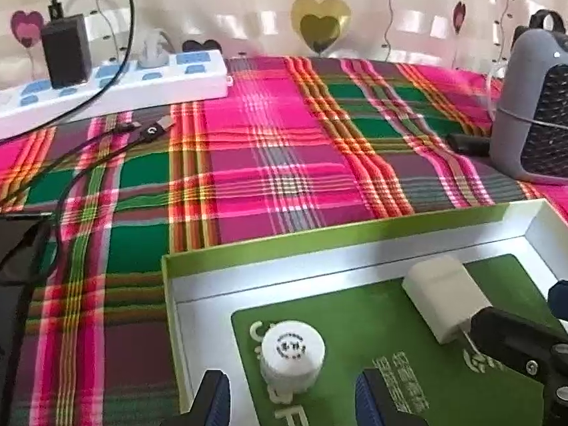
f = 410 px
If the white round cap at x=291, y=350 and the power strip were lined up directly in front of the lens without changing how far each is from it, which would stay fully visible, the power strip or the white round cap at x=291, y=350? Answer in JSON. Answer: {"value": "the white round cap"}
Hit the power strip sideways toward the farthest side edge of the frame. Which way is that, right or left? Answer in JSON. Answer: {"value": "right"}
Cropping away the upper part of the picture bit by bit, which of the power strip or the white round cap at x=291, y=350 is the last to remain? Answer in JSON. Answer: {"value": "the white round cap"}
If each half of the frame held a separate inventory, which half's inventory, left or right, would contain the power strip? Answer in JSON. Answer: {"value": "left"}
